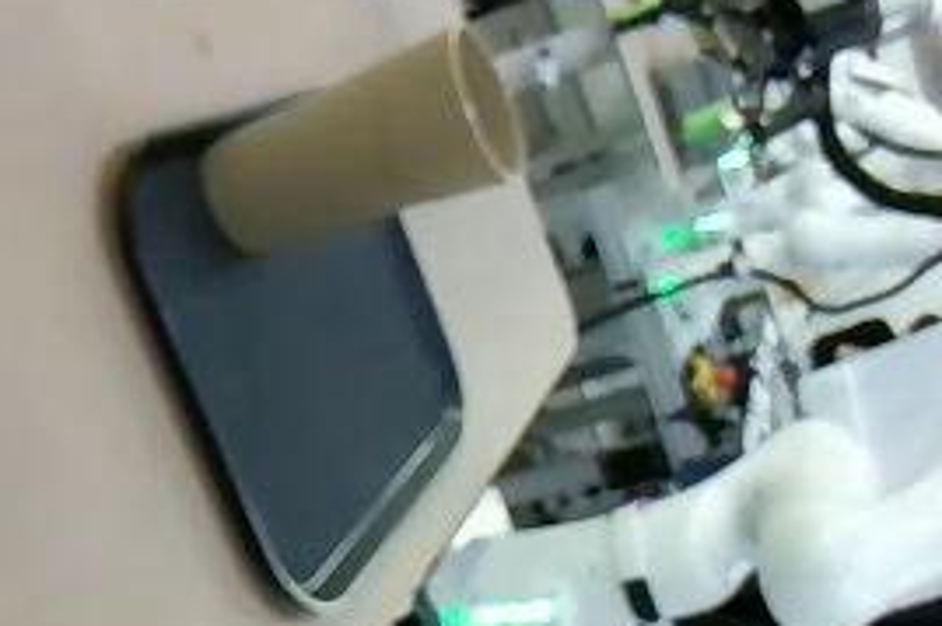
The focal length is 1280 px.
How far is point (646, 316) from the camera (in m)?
2.862
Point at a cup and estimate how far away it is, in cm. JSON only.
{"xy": [407, 131], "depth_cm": 61.5}
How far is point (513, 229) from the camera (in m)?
1.181
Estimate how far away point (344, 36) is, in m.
0.935
